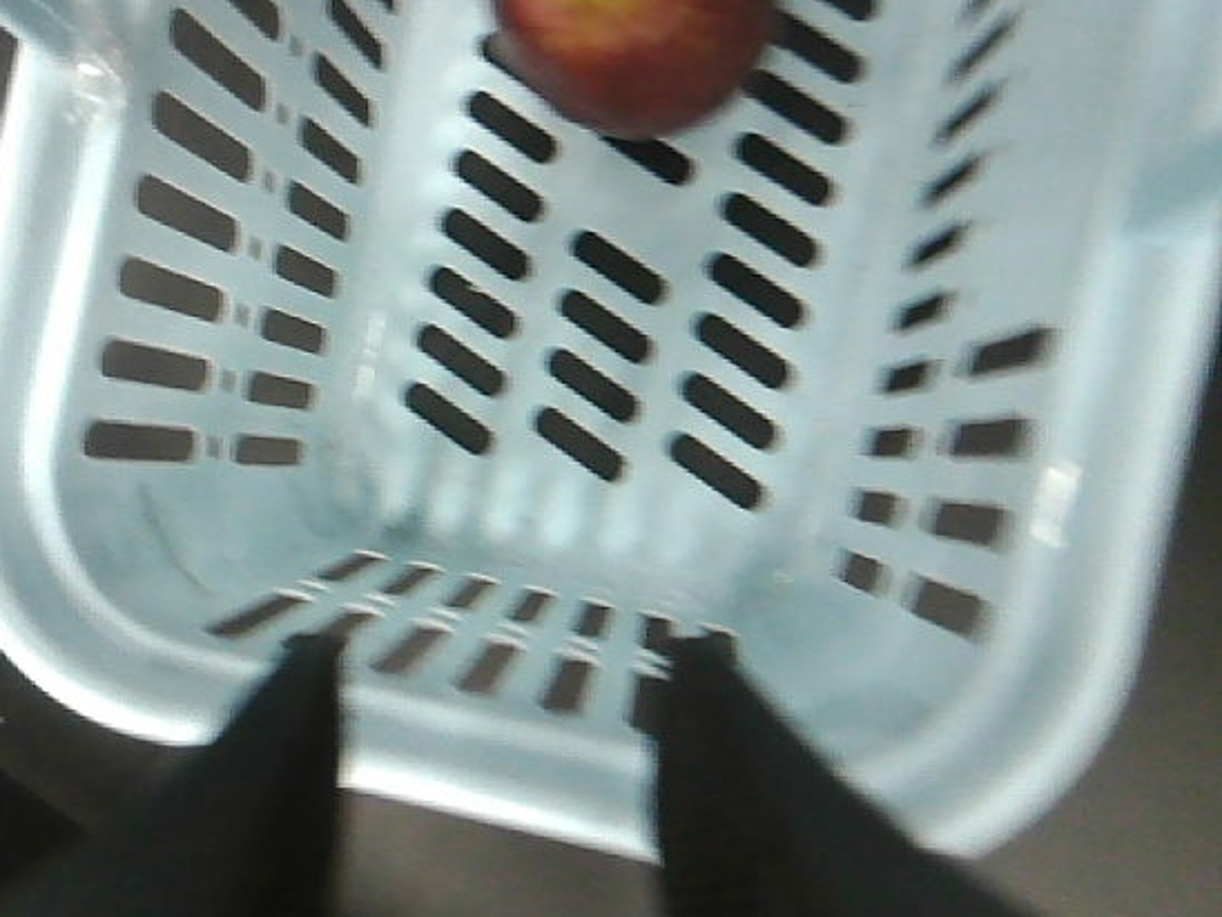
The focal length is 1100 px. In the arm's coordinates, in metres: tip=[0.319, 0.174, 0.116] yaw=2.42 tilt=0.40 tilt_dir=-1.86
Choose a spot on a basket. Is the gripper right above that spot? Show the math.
Basket: pixel (411, 367)
Where the gripper would land: (608, 545)
Gap right in the picture ≈ -0.059 m
Gap up in the picture ≈ 0.051 m
Picture right, in the arm's axes = (cos(yaw), sin(yaw)) = (cos(2.42), sin(2.42)) = (-0.751, 0.661)
Picture up, in the arm's axes = (-sin(yaw), cos(yaw)) = (-0.661, -0.751)
Move = gap right * picture right + gap up * picture up = -0.059 * (-0.751, 0.661) + 0.051 * (-0.661, -0.751) = (0.011, -0.077) m
Target = tip + move = (0.319, 0.174) + (0.011, -0.077) = (0.330, 0.097) m
Distance to move = sqrt(0.011^2 + (-0.077)^2) = 0.078 m
Lined up (within 0.02 m)? 0.078 >= 0.02, so no
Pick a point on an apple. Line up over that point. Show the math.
Apple: pixel (634, 36)
Where the gripper would land: (608, 545)
Gap right in the picture ≈ 0.006 m
Gap up in the picture ≈ 0.126 m
Picture right, in the arm's axes = (cos(yaw), sin(yaw)) = (cos(2.42), sin(2.42)) = (-0.751, 0.661)
Picture up, in the arm's axes = (-sin(yaw), cos(yaw)) = (-0.661, -0.751)
Move = gap right * picture right + gap up * picture up = 0.006 * (-0.751, 0.661) + 0.126 * (-0.661, -0.751) = (-0.088, -0.091) m
Target = tip + move = (0.319, 0.174) + (-0.088, -0.091) = (0.231, 0.083) m
Distance to move = sqrt((-0.088)^2 + (-0.091)^2) = 0.127 m
Lined up before moving (within 0.02 m)? 0.127 >= 0.02, so no
